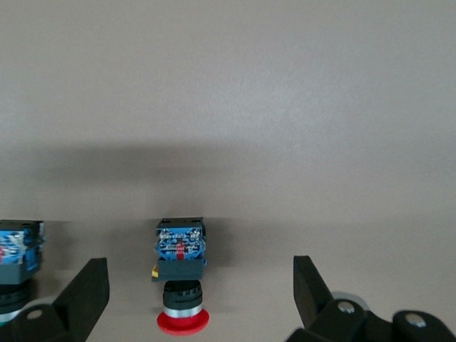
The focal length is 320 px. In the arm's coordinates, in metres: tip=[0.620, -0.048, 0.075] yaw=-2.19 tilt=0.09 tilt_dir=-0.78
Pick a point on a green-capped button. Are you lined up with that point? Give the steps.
Green-capped button: at (5, 265)
Where the gripper would land: (205, 223)
Offset right in the picture ~ -0.142 m
Offset up in the picture ~ -0.023 m
Picture right, in the arm's axes = (cos(yaw), sin(yaw)) = (cos(-2.19), sin(-2.19)) = (-0.580, -0.814)
Picture up, in the arm's axes = (-sin(yaw), cos(yaw)) = (0.814, -0.580)
Move = offset right * picture right + offset up * picture up = -0.142 * (-0.580, -0.814) + (-0.023) * (0.814, -0.580) = (0.064, 0.129) m
Target = tip + move = (0.620, -0.048) + (0.064, 0.129) = (0.684, 0.081) m
Length of the move = sqrt(0.064**2 + 0.129**2) = 0.144 m
Lined up (within 0.02 m)? 0.144 >= 0.02, so no
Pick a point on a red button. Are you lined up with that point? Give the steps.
Red button: at (181, 277)
Where the gripper would land: (205, 223)
Offset right in the picture ~ -0.017 m
Offset up in the picture ~ -0.033 m
Picture right, in the arm's axes = (cos(yaw), sin(yaw)) = (cos(-2.19), sin(-2.19)) = (-0.580, -0.814)
Picture up, in the arm's axes = (-sin(yaw), cos(yaw)) = (0.814, -0.580)
Move = offset right * picture right + offset up * picture up = -0.017 * (-0.580, -0.814) + (-0.033) * (0.814, -0.580) = (-0.017, 0.033) m
Target = tip + move = (0.620, -0.048) + (-0.017, 0.033) = (0.603, -0.015) m
Length of the move = sqrt((-0.017)**2 + 0.033**2) = 0.037 m
Lined up (within 0.02 m)? 0.037 >= 0.02, so no
